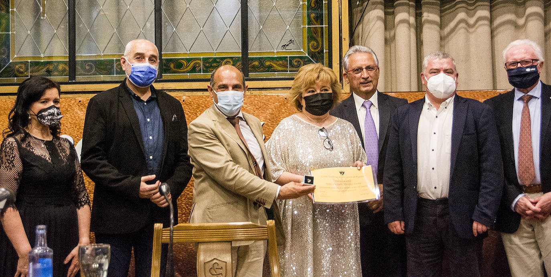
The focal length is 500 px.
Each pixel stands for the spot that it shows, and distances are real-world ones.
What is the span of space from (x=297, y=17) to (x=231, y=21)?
595mm

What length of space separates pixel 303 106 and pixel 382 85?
212cm

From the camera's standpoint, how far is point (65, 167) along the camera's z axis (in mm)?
2555

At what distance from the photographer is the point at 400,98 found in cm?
326

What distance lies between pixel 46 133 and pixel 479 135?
2.27 metres

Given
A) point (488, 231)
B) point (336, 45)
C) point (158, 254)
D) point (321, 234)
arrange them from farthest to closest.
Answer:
point (336, 45)
point (488, 231)
point (321, 234)
point (158, 254)

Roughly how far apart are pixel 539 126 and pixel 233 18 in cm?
278

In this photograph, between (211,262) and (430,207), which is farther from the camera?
(430,207)

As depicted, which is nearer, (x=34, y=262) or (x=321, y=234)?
(x=34, y=262)

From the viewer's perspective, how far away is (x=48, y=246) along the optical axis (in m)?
2.48

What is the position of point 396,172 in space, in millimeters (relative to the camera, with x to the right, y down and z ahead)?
(672, 191, 2760)

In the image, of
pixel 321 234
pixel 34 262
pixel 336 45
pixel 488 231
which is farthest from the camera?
pixel 336 45

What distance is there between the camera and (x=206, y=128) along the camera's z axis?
2.49 metres

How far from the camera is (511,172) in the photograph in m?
2.69

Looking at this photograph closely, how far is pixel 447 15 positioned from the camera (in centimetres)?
480

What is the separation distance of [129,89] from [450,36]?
10.7 feet

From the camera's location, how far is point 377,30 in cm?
468

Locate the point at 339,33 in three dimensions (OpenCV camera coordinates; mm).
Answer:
(560, -911, 4336)

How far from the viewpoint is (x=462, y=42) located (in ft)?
15.4

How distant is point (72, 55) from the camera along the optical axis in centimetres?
444

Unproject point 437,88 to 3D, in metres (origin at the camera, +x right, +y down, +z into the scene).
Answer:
(0.89, -0.27, 2.73)

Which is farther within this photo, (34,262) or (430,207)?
(430,207)

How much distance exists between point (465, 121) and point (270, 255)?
133 centimetres
